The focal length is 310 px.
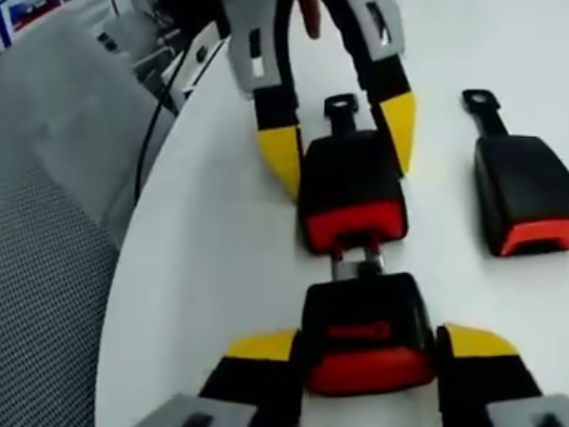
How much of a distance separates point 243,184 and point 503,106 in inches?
8.22

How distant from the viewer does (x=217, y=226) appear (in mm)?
197

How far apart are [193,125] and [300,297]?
0.219 meters

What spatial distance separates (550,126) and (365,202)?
0.561ft

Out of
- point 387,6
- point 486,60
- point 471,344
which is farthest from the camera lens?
point 486,60

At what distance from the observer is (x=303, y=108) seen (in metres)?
0.257

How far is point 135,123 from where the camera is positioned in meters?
0.290

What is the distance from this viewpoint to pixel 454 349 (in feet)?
0.267

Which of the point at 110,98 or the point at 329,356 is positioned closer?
the point at 329,356

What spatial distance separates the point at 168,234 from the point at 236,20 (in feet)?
0.461

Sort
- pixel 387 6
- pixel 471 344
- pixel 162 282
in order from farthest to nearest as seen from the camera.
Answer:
pixel 162 282 → pixel 387 6 → pixel 471 344

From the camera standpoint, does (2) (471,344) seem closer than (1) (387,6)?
Yes

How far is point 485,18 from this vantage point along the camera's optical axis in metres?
0.324

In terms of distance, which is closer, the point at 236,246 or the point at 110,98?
the point at 236,246

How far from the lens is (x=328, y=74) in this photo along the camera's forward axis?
0.289 metres

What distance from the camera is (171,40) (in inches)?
67.03

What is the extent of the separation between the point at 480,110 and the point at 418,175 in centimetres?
8.1

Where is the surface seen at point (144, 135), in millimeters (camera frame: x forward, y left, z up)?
(298, 150, 76)

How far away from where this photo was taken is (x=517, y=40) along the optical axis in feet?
0.853

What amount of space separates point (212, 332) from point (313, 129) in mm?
161

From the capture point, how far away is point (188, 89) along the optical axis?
63.4cm

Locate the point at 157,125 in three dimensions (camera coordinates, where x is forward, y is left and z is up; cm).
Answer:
(30.9, 14.0, 9.0)

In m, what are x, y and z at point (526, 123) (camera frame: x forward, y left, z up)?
(0.172, -0.175, 0.066)
